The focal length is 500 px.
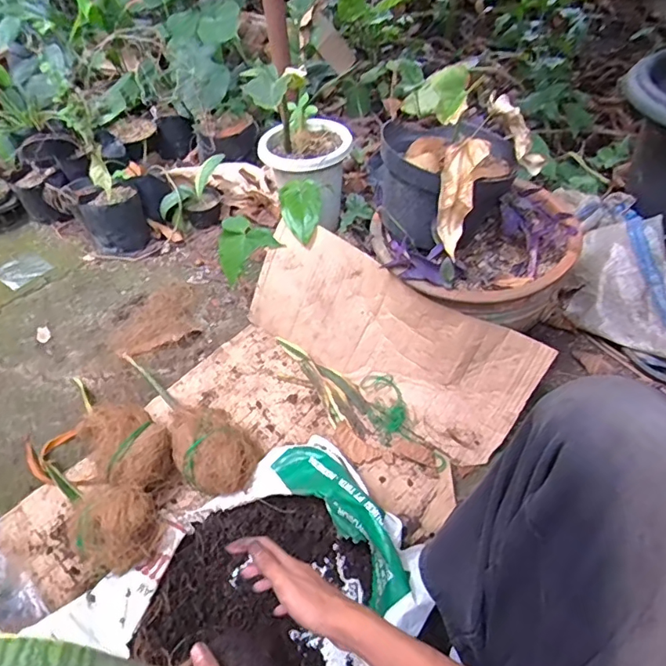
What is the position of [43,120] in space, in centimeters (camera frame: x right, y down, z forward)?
(-77.4, -56.9, 135.1)

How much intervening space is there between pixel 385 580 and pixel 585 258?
0.723 m

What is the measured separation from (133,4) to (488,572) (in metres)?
1.836

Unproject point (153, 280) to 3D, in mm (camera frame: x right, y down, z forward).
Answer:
(-403, -119, 1136)

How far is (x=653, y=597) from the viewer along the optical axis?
1.051 ft

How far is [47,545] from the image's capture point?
2.450ft

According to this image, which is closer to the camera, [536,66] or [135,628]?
[135,628]

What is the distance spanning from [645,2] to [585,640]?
93.72 inches

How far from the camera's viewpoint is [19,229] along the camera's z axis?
4.226ft

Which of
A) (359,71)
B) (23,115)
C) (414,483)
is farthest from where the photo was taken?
(359,71)

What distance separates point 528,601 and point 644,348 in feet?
2.203

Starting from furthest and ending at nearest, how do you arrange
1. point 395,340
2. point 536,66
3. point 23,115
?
point 536,66 → point 23,115 → point 395,340

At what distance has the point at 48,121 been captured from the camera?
1.347m

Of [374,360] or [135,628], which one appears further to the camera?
[374,360]

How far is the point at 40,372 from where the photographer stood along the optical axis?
38.00 inches

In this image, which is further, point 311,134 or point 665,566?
point 311,134

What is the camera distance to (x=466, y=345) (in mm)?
823

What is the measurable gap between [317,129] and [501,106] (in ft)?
1.701

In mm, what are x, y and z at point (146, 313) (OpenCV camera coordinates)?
(-386, -41, 1044)

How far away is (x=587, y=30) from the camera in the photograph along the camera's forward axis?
5.719ft

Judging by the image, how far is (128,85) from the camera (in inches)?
55.36

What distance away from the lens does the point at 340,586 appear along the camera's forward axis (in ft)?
2.292

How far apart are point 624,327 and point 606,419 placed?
69.2 centimetres
